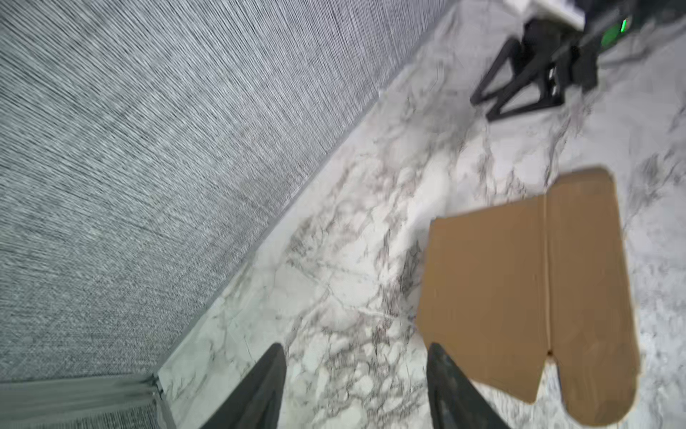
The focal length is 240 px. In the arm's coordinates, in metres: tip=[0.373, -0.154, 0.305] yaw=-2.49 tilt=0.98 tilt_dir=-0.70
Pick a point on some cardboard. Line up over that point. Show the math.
Cardboard: at (525, 298)
Going straight down, the gripper lands at: (416, 352)
Gap right in the picture: about 0.114 m
Gap up in the picture: about 0.041 m
Picture right, in the arm's axes = (cos(yaw), sin(yaw)) = (cos(-2.49), sin(-2.49)) = (-0.795, -0.606)
Picture up, in the arm's axes = (-sin(yaw), cos(yaw)) = (0.606, -0.795)
Move = gap right * picture right + gap up * picture up = 0.114 * (-0.795, -0.606) + 0.041 * (0.606, -0.795) = (-0.066, -0.102) m
New position = tip + move = (0.373, -0.154) + (-0.066, -0.102) = (0.307, -0.256) m
Length of the move = sqrt((-0.066)^2 + (-0.102)^2) = 0.121 m
Lined up before moving (within 0.02 m)? 0.121 >= 0.02, so no
